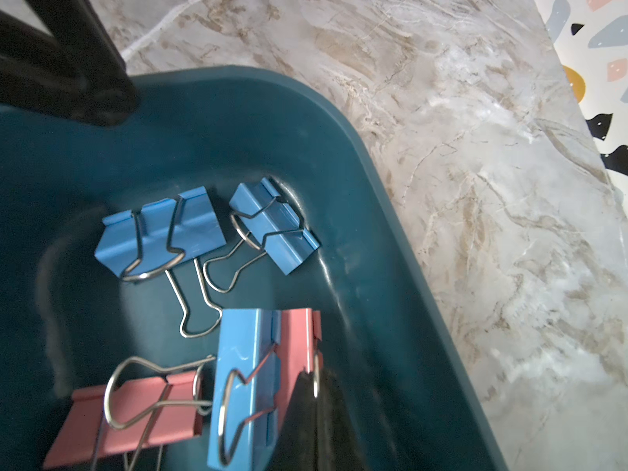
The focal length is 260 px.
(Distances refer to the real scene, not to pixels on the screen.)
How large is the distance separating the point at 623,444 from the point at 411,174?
9.45 inches

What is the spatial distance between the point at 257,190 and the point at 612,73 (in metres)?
0.400

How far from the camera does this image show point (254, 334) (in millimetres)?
96

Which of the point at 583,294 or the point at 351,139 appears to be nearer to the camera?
the point at 351,139

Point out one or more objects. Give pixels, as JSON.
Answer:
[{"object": "pink clip", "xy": [296, 342]}]

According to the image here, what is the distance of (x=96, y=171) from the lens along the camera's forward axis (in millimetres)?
119

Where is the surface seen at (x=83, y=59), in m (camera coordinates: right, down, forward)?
(-0.061, -0.044, 0.070)

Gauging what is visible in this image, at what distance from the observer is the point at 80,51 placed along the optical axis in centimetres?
6.9

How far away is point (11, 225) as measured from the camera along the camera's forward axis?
0.108 metres

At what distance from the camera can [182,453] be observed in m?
0.124

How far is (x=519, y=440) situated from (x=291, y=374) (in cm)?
17.6

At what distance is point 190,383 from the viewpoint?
121 mm

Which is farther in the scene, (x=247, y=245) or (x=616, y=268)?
(x=616, y=268)

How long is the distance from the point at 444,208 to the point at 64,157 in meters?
0.220

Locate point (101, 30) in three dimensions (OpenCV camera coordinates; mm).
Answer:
(-57, -51, 71)

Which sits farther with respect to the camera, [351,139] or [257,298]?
[257,298]

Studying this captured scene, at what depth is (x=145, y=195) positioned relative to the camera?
141 mm

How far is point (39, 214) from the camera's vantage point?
0.116 meters
